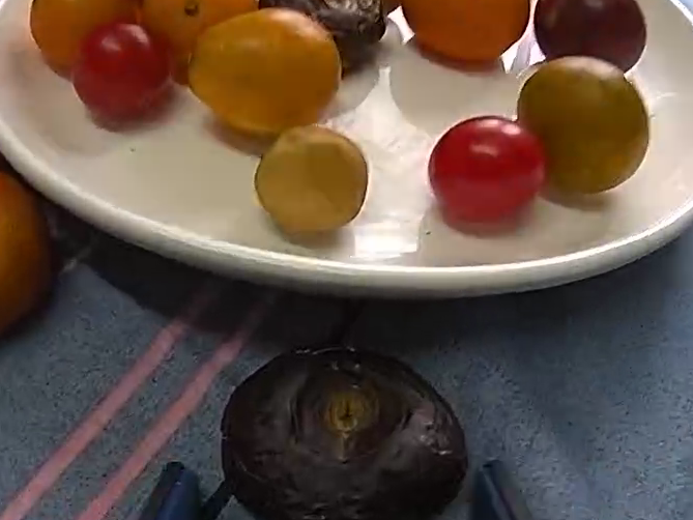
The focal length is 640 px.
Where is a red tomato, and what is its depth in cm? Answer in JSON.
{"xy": [486, 168], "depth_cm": 14.9}
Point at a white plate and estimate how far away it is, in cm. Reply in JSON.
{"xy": [169, 186], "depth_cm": 16.6}
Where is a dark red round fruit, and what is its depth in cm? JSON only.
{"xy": [583, 13], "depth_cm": 18.7}
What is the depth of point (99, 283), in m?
0.156
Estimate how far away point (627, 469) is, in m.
0.133
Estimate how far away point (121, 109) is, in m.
0.171
